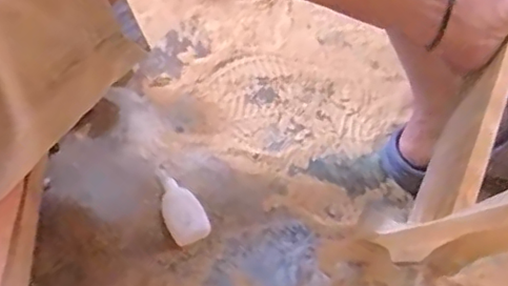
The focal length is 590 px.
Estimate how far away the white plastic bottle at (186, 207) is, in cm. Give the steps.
Edges: (159, 168), (196, 242)
Actual size: about 9.3 cm
Size in pixels = sqrt((196 - 159)^2 + (242 - 168)^2) = 83 px
Depth = focal length * actual size / size in pixels = 590 * 9.3 / 83 = 66.1 cm
